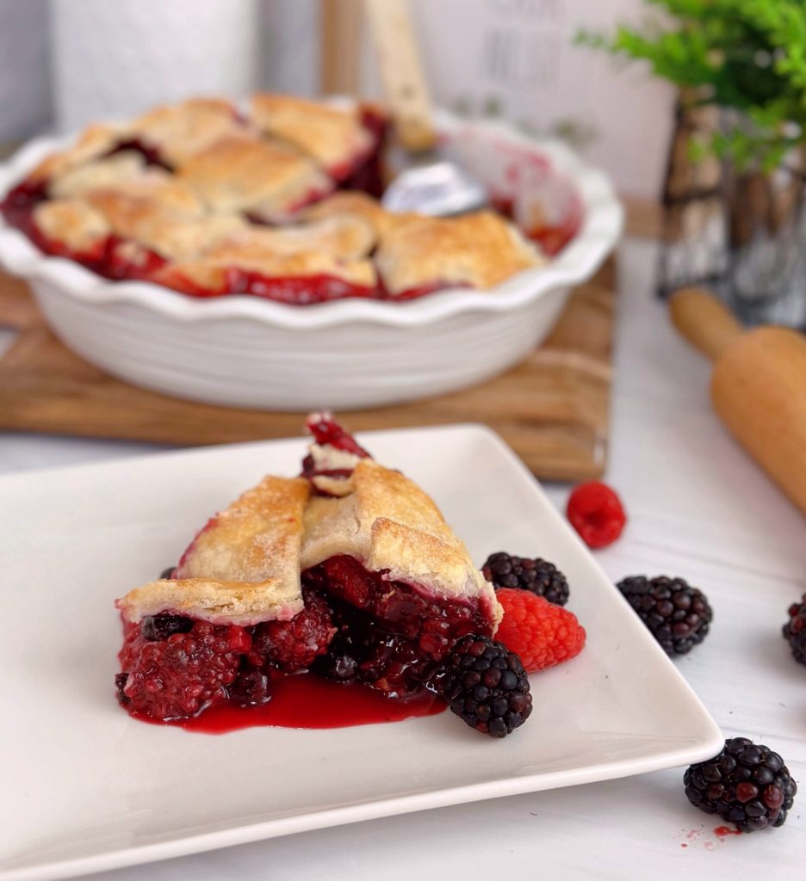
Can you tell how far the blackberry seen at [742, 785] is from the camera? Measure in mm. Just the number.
416

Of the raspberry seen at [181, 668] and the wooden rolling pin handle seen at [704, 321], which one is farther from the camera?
wooden rolling pin handle

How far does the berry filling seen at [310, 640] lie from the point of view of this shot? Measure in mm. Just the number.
441

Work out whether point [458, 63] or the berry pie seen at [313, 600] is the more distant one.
point [458, 63]

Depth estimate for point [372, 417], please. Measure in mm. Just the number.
603

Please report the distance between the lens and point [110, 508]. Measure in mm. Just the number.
511

